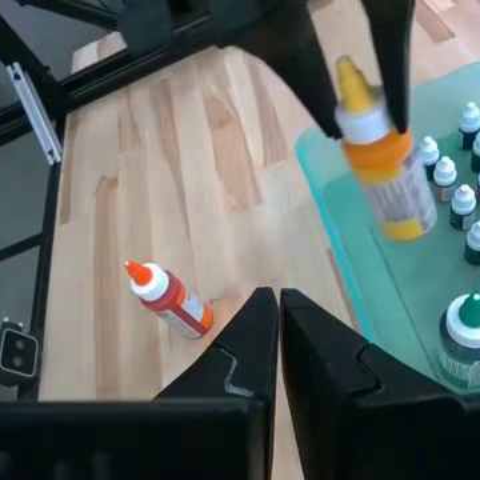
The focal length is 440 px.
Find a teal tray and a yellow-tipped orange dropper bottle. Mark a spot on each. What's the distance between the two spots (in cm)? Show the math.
Teal tray: at (407, 278), depth ≈ 36.6 cm
Yellow-tipped orange dropper bottle: at (388, 171), depth ≈ 21.8 cm
Gap across the image ≈ 9.4 cm
Depth gap = 36.6 − 21.8 = 14.8 cm
Total distance = √(gap across the image² + depth gap²) = √(9.4² + 14.8²) = 17.5 cm
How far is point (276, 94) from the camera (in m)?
0.548
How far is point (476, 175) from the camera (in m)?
0.392
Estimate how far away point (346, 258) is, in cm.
39.3
